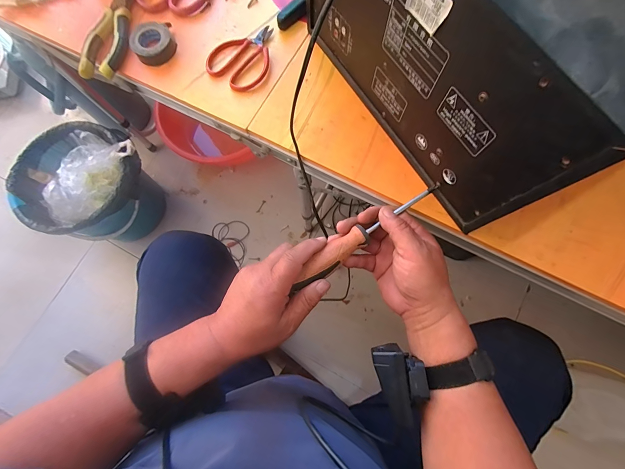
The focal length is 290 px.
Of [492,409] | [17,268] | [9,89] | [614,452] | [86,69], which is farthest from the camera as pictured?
[17,268]

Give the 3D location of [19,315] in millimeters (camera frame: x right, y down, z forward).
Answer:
(-1217, 335, 1218)

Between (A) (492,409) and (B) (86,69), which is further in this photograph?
(B) (86,69)

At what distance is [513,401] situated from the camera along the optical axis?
395mm

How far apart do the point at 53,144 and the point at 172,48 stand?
56.9 centimetres

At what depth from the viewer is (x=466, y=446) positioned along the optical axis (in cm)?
25.2

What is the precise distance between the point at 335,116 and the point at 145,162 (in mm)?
845

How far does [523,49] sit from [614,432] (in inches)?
30.46

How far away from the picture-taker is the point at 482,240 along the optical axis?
0.333 metres

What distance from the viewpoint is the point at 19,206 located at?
698 millimetres

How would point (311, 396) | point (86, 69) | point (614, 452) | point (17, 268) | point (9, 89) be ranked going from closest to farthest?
point (311, 396), point (86, 69), point (614, 452), point (9, 89), point (17, 268)

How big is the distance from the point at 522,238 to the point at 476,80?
20.0cm

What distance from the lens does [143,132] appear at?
91.3cm

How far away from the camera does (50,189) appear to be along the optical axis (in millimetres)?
697

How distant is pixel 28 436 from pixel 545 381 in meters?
0.554

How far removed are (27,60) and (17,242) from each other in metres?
0.866

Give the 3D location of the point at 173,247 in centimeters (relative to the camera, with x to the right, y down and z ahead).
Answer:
(-20.8, 1.9, 43.8)

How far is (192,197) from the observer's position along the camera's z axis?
93.7 cm

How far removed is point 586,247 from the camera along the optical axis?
1.078ft

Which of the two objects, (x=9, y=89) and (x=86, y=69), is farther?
(x=9, y=89)

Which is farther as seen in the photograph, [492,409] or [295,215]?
[295,215]

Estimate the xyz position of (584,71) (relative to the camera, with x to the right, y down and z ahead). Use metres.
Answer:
(0.149, -0.089, 0.161)

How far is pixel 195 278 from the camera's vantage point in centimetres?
45.4
